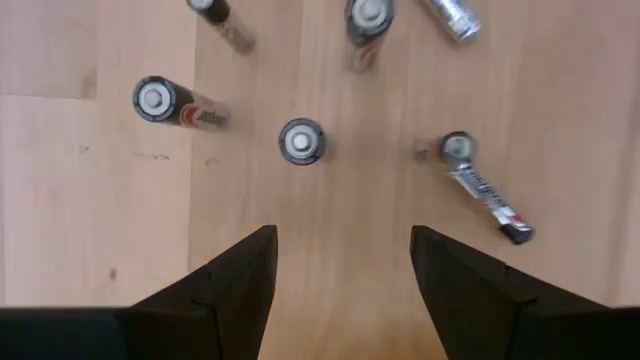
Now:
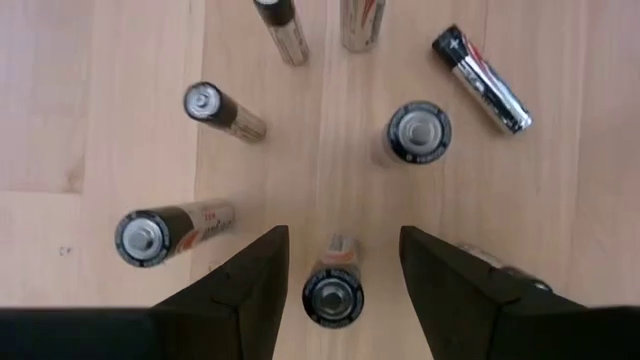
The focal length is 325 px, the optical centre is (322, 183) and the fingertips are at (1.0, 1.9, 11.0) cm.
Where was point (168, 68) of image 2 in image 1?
out of view
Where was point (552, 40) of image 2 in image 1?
out of view
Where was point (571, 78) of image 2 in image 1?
out of view
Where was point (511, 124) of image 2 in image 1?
[462, 31]
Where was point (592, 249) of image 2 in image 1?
[526, 143]
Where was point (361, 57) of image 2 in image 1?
out of view
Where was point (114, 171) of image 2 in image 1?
[123, 78]
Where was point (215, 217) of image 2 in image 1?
[211, 106]
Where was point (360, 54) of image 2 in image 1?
out of view
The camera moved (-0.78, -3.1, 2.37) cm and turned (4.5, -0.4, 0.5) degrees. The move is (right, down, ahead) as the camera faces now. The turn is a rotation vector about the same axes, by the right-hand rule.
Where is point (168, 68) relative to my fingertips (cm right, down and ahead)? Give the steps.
In image 1: out of view, so can't triangulate
Depth by eye ≈ 12.7 cm
Right of the camera = (x - centre x) · depth / focal length = (168 - 322) · 12.7 / 325 = -6.0 cm
Down from the camera = (y - centre y) · depth / focal length = (68 - 183) · 12.7 / 325 = -4.5 cm
From the fingertips = (right, down, depth) - fingertips = (-6.0, -4.5, 12.7) - (1.0, 1.9, 11.0) = (-7.0, -6.4, 1.7) cm
Would the fingertips close on that exact spot? no
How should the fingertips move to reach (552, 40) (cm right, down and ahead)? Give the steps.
In image 1: out of view, so can't triangulate
Depth by eye ≈ 11.6 cm
Right of the camera = (x - centre x) · depth / focal length = (552 - 322) · 11.6 / 325 = 8.2 cm
Down from the camera = (y - centre y) · depth / focal length = (40 - 183) · 11.6 / 325 = -5.1 cm
From the fingertips = (right, down, depth) - fingertips = (8.2, -5.1, 11.6) - (1.0, 1.9, 11.0) = (7.2, -7.0, 0.6) cm
Would the fingertips close on that exact spot? no
